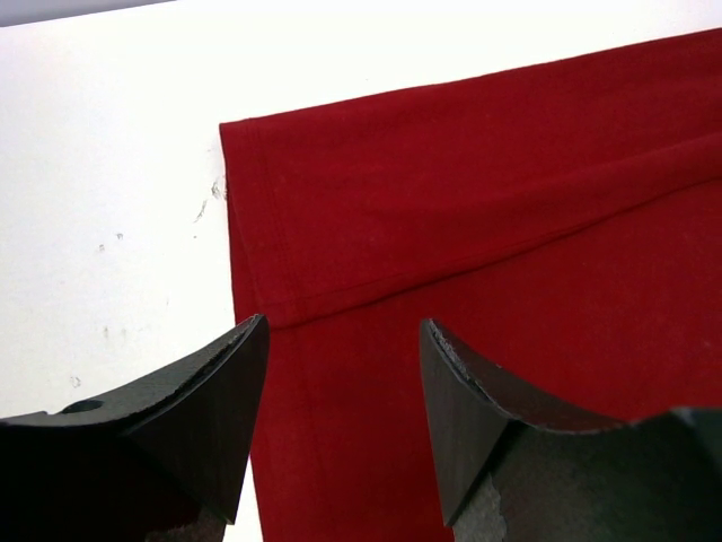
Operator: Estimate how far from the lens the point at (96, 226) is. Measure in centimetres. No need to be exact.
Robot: 28 cm
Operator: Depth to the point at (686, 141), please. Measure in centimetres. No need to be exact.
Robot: 26 cm
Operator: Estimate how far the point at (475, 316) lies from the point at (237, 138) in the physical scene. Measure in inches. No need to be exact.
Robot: 7 in
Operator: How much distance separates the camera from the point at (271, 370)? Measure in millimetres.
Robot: 235 mm
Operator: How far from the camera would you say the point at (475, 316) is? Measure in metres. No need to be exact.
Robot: 0.24 m
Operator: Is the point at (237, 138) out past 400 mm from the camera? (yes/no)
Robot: no
